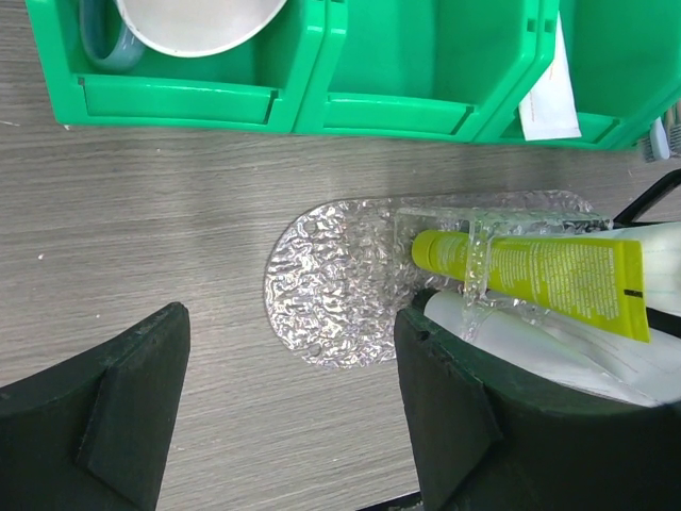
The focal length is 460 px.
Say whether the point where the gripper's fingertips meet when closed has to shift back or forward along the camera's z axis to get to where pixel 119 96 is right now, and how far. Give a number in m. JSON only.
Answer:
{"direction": "forward", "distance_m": 0.064}

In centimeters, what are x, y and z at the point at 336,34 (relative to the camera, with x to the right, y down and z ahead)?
(-0.2, -10.0, 21.0)

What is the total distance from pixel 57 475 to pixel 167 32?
0.659 feet

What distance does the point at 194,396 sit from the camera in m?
0.286

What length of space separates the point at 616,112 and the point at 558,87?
64 millimetres

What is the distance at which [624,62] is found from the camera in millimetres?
329

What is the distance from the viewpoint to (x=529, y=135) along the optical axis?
295mm

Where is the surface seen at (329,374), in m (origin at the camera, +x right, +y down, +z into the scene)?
(-0.009, 0.083, 0.323)

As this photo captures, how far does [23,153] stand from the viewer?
229 mm

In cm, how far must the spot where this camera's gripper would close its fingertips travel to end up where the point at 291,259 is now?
15.2

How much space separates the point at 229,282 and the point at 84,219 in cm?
9.1

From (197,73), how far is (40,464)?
0.243 meters

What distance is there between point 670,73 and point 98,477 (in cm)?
36.8

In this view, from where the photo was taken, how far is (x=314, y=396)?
1.054 ft

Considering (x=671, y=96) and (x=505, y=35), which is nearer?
(x=505, y=35)

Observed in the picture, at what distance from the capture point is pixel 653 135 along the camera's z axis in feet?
1.112

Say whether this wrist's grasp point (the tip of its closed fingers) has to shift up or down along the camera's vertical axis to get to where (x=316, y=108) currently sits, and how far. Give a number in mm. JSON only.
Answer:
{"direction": "up", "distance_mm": 97}

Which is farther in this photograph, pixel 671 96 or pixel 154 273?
pixel 671 96

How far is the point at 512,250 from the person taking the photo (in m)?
0.244

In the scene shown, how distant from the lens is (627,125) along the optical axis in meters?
0.334

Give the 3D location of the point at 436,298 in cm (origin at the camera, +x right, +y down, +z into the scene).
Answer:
(6.3, 2.9, 31.1)

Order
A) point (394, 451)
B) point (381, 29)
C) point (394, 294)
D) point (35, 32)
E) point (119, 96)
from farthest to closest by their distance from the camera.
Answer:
point (394, 451), point (394, 294), point (381, 29), point (119, 96), point (35, 32)

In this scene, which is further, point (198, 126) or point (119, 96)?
point (198, 126)

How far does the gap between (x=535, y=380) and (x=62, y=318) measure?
253mm

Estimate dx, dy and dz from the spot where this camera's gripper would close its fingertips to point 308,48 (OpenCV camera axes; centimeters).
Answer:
(0.1, -11.5, 6.4)

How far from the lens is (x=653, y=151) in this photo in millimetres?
341

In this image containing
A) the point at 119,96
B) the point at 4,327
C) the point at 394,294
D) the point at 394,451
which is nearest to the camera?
the point at 119,96
